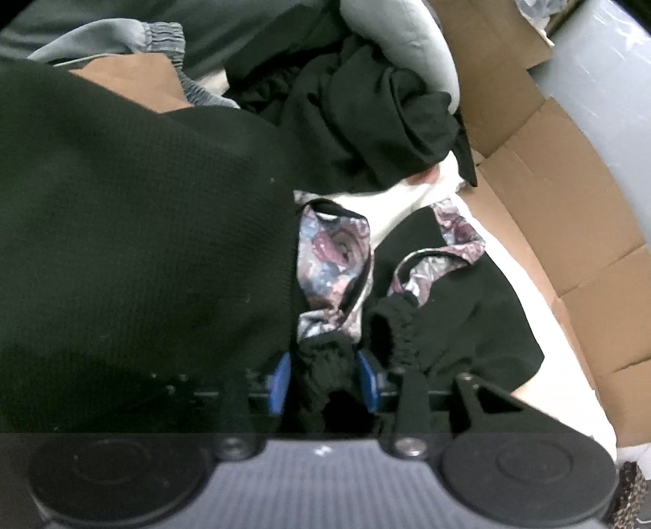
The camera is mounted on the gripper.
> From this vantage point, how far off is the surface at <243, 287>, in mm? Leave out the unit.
139
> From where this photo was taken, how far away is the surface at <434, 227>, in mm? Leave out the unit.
285
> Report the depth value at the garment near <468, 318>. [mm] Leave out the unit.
275
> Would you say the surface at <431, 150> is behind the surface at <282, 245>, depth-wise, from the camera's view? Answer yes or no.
yes
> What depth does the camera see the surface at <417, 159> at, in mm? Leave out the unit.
256
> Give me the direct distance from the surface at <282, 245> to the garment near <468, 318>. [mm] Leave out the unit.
206
